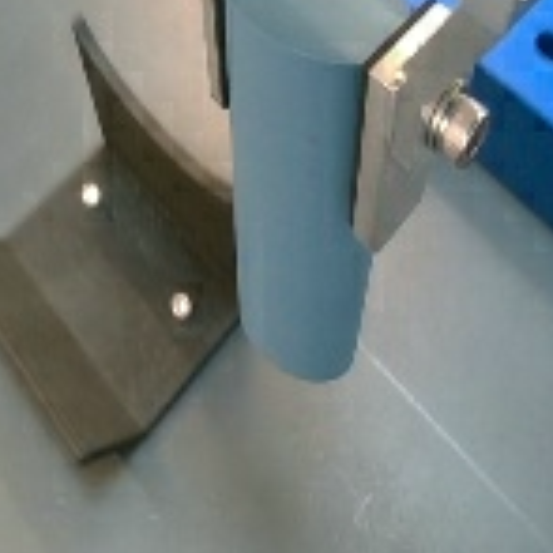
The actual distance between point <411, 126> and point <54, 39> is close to 34.0 cm.
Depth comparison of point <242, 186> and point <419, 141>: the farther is point <242, 186>.
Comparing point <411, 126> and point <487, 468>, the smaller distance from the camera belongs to point <411, 126>.
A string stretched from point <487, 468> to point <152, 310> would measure 17.4 cm.
